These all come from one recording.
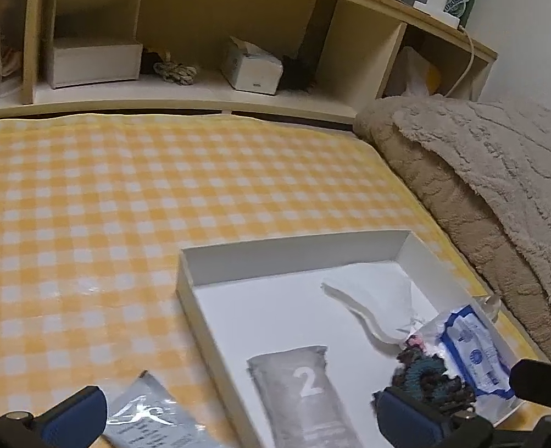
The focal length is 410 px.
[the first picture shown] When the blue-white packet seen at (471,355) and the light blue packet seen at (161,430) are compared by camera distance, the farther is the blue-white packet.
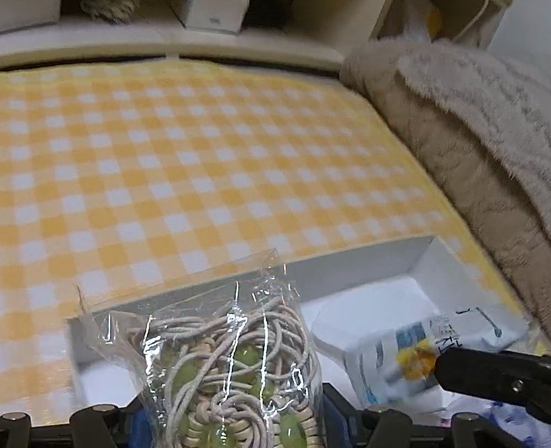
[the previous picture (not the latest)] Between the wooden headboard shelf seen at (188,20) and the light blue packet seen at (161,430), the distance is 84 centimeters.
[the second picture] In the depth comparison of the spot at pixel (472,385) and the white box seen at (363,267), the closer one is the spot at pixel (472,385).
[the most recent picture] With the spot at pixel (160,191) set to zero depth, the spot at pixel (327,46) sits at 39 centimeters.
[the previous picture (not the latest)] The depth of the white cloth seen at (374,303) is 44 centimeters.
